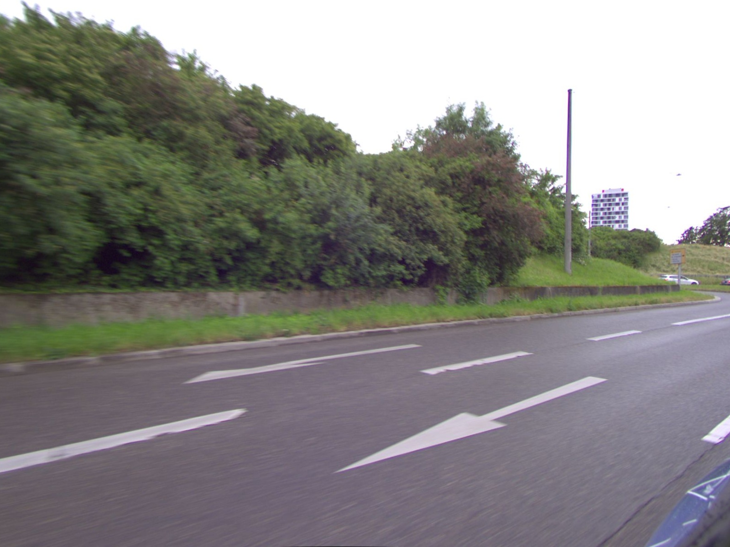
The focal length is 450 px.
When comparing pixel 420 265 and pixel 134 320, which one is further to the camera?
pixel 420 265

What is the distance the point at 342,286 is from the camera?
12.8m

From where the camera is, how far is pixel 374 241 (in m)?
13.8

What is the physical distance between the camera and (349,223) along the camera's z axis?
480 inches

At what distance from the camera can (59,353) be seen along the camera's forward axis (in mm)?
6448

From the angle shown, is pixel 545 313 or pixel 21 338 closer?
pixel 21 338

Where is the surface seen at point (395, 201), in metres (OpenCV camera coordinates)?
(0.94, -2.15, 14.18)

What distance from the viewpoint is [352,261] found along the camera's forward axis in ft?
42.7

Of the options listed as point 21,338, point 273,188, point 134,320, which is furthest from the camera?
point 273,188

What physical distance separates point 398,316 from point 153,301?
5.75 metres

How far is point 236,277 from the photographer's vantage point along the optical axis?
36.4ft

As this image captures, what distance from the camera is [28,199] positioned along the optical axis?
7112 mm

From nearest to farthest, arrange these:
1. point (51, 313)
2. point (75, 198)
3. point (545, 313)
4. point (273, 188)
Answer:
point (75, 198) → point (51, 313) → point (273, 188) → point (545, 313)

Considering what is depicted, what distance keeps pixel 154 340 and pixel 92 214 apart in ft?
9.68

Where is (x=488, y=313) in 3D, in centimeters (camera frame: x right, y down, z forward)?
(370, 117, 1388)

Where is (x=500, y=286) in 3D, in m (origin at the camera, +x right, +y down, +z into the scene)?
(5.28, 0.50, 18.05)

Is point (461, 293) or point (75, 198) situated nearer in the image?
point (75, 198)

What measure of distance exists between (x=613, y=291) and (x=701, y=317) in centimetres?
823

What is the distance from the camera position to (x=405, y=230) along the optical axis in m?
14.3

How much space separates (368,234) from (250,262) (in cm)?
317

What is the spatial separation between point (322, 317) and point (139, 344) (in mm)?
4338

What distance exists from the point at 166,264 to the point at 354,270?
5.56 m

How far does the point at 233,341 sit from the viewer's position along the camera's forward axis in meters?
8.36
